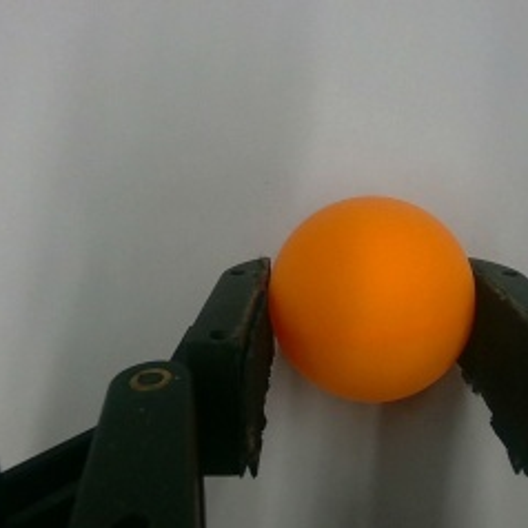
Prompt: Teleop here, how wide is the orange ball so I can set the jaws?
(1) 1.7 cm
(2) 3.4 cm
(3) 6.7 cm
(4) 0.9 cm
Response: (2)

